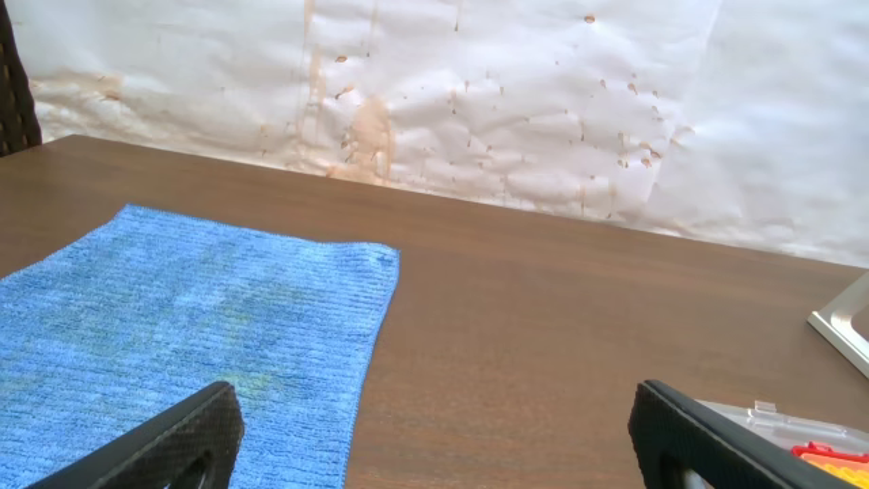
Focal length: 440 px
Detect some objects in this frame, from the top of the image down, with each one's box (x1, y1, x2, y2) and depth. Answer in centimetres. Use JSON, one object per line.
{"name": "blue towel", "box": [0, 205, 399, 488], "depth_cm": 32.7}
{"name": "silver metal stand", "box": [808, 273, 869, 378], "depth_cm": 45.3}
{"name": "clear plastic case", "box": [701, 401, 869, 454], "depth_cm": 32.8}

